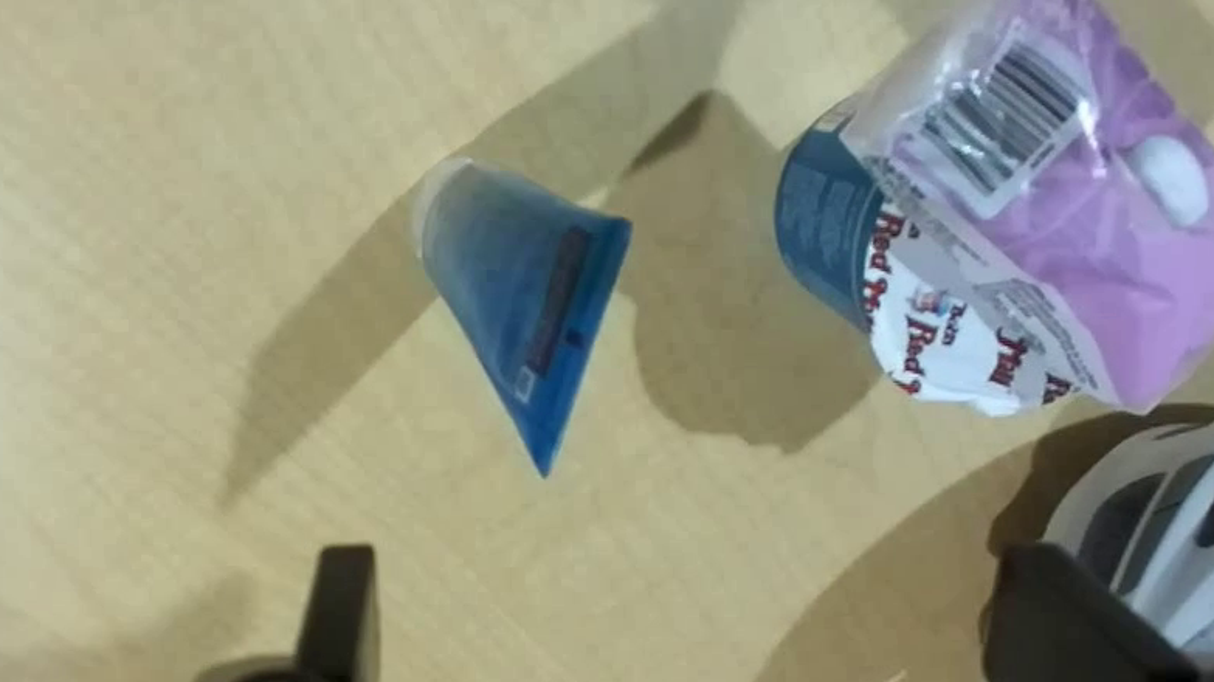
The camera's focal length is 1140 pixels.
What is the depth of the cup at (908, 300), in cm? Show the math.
Real span ≈ 10.7 cm
Edges: (791, 150), (997, 415)
Span in the image = √((997 - 791)² + (415 - 150)²) = 336 px
Depth = focal length · real span / span in the image = 1140 · 10.7 / 336 = 36.3 cm
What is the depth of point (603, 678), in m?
0.439
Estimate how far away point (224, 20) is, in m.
0.321
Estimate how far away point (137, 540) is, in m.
0.378
